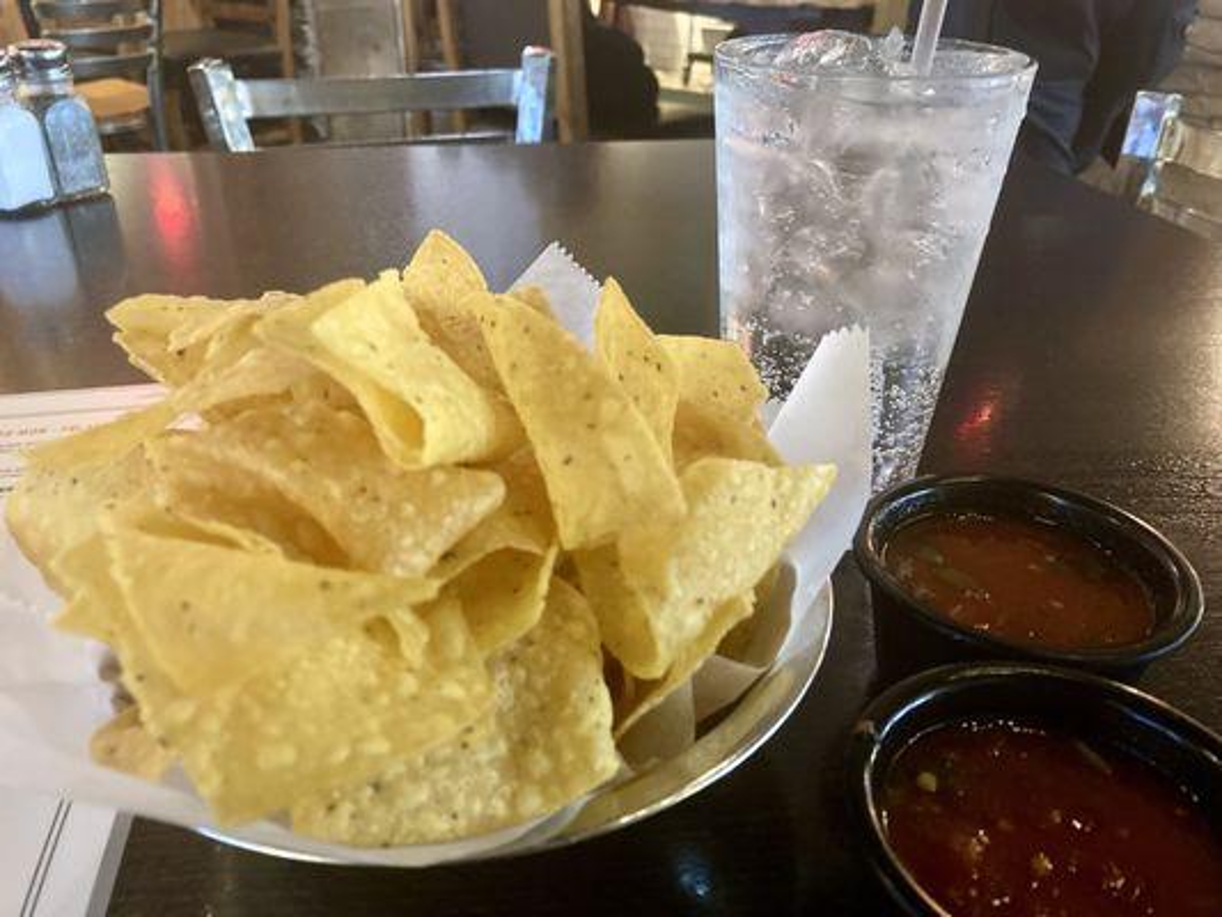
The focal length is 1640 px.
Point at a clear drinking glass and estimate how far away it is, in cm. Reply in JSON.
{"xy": [858, 207], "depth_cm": 52.4}
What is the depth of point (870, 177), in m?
0.52
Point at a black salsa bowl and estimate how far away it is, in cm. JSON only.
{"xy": [1028, 500], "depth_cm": 48.2}
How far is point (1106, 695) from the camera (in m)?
0.42
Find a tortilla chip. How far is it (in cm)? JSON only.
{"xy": [241, 606], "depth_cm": 36.4}
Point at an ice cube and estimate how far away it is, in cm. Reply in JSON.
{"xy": [826, 51], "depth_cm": 55.4}
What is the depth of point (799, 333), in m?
0.55
